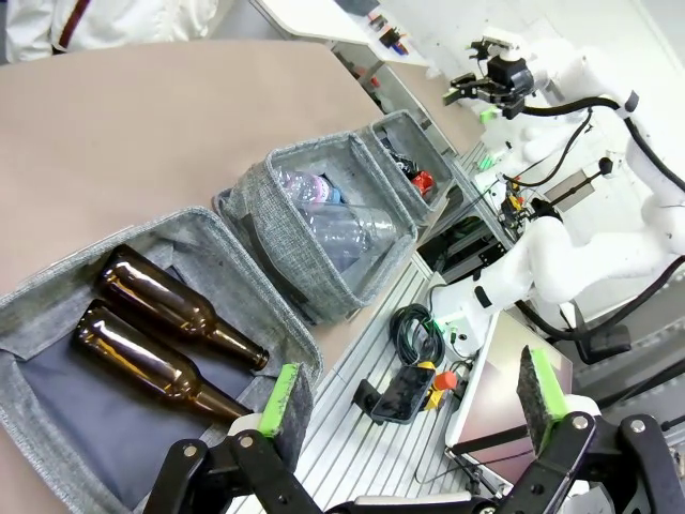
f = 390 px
Q1. From the camera's point of view, is the point at (557, 457) more than 0.16 m away? Return a boolean.
A1. False

Q2. Would you say the point at (123, 203) sits under 0.2 m away from the camera? Return a boolean.
A2. False

Q3. does the point at (339, 388) sit closer to the lens than the point at (606, 308) does
Return a boolean.
A3. True

